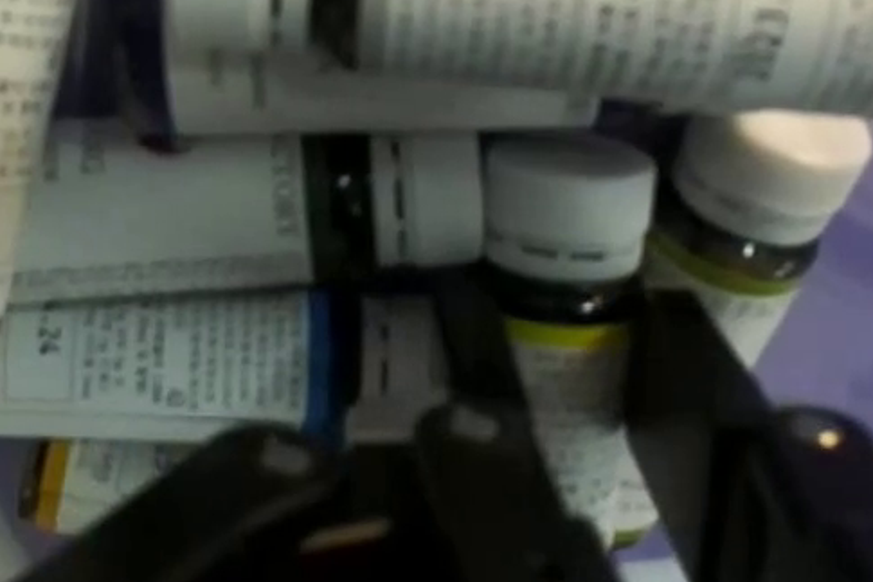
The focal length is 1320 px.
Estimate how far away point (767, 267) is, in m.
0.16
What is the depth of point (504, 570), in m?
0.10
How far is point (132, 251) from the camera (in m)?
0.15
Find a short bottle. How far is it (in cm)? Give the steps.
Pixel: (764, 177)
Edges: (670, 170), (818, 251)
Span in the image = sqrt((818 - 670)^2 + (251 - 170)^2) = 169 px
Physical span ≈ 2.0 cm
Depth = focal length * physical span / span in the image = 1320 * 2.0 / 169 = 15.6 cm
